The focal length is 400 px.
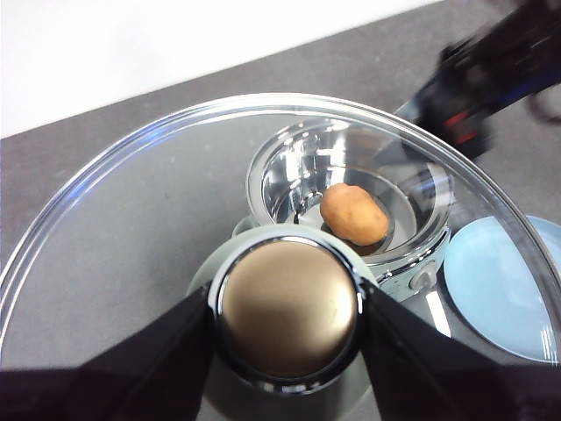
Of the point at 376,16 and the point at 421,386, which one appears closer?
the point at 421,386

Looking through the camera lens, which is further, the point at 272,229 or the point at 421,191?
the point at 421,191

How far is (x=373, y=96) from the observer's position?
76.5 centimetres

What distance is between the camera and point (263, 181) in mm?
477

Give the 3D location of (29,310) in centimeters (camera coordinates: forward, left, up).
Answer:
(54.6, 35.2, -13.6)

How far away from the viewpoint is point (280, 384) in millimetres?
97

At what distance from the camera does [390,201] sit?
0.53 m

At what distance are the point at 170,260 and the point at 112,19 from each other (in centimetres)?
45.2

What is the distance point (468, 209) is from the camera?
0.58m

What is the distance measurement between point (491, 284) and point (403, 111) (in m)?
0.27

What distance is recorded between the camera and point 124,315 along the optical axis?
53.1 cm

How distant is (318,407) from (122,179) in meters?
0.65

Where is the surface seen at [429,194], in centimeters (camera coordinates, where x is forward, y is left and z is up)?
(47.3, -16.9, 2.0)

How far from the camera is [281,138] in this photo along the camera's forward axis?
492 mm

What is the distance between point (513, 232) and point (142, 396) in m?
0.17

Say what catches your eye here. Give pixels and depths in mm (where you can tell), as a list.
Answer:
- steamer (280, 175): 503 mm
- glass lid (106, 264)
- potato (352, 213): 477 mm

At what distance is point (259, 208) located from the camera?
452 millimetres

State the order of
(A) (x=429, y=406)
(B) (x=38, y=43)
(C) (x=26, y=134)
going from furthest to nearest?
(C) (x=26, y=134), (B) (x=38, y=43), (A) (x=429, y=406)
